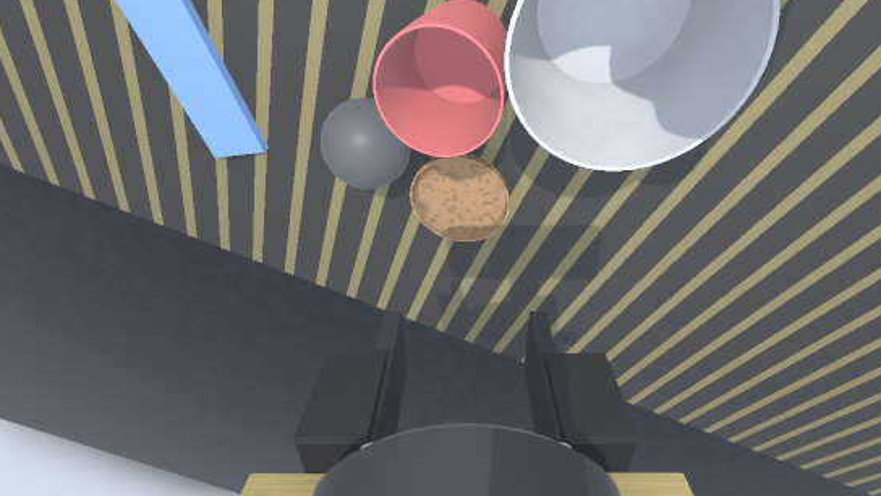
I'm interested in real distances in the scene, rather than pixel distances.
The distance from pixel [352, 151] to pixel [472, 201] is 78 millimetres.
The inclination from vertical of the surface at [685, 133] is 1°.
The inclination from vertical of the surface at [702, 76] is 4°.
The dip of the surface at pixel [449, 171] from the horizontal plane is 0°.
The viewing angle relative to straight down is 43°.
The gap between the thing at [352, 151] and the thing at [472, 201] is 9 millimetres.
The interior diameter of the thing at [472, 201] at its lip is 53 millimetres.
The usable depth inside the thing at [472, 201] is 8 millimetres.
